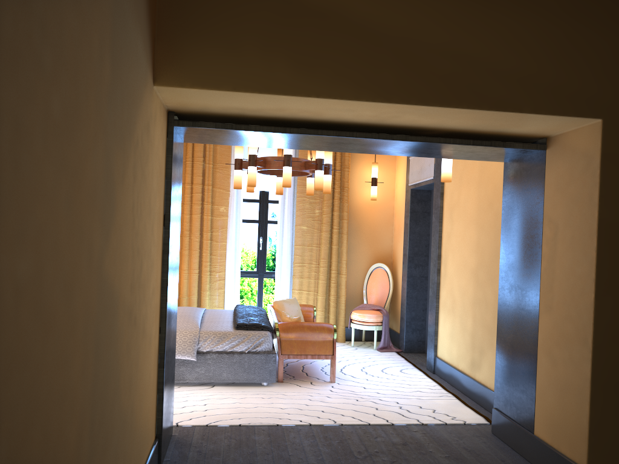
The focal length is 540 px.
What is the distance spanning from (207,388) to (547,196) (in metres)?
3.38

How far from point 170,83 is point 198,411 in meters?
2.74

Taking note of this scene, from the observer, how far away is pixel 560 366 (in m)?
3.35

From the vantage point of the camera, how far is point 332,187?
7.49 metres

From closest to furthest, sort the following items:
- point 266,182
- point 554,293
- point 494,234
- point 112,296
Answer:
point 112,296 → point 554,293 → point 494,234 → point 266,182

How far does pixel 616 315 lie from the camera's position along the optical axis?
3.07m

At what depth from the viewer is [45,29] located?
1235 millimetres

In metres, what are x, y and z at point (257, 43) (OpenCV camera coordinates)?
(-0.27, -1.04, 2.79)

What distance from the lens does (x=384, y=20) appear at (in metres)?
2.88

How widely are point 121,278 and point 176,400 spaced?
9.18 feet

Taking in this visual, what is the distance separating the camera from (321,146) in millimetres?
3784

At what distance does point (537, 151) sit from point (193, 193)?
4.77m

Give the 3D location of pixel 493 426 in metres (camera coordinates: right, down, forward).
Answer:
(1.42, 1.41, 4.13)

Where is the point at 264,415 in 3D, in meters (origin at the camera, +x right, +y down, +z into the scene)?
(-0.36, 1.39, 4.34)

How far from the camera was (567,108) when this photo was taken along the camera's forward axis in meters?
3.02

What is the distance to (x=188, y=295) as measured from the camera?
7281 millimetres

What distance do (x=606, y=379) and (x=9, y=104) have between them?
3.23 meters

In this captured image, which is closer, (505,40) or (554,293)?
(505,40)

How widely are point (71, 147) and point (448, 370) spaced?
492 centimetres

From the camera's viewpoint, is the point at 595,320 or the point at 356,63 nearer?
the point at 356,63

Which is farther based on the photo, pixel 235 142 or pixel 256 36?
pixel 235 142

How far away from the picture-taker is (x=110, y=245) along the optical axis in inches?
76.8

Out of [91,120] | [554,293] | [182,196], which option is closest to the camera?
[91,120]
